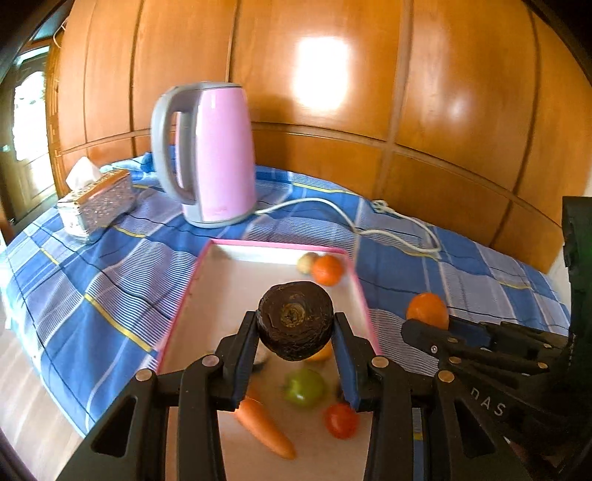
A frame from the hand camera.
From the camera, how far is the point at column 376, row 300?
About 28.1 centimeters.
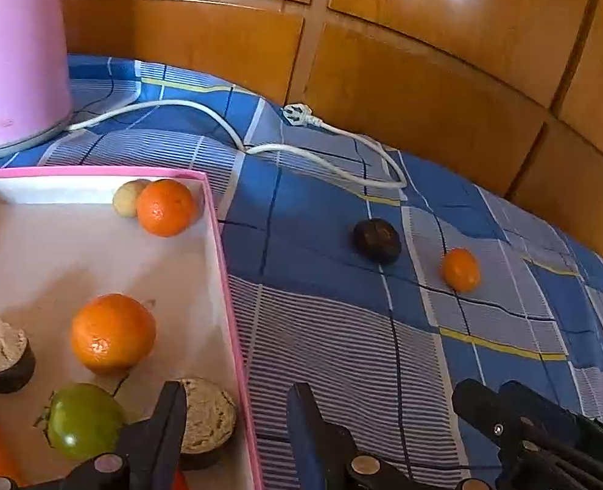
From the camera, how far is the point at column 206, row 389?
About 14.1 centimeters.
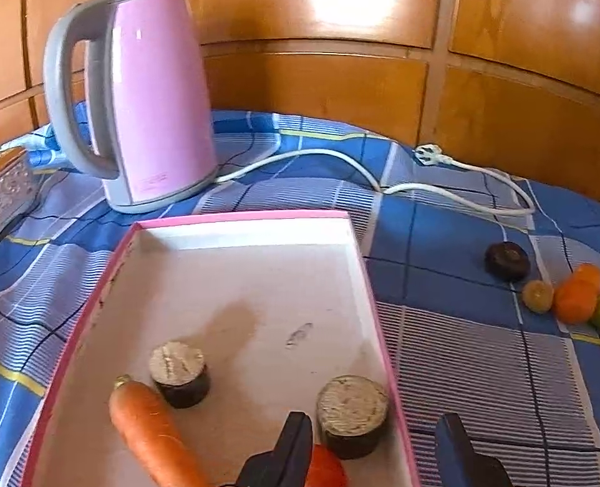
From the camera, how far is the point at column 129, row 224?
About 37.6 centimeters.
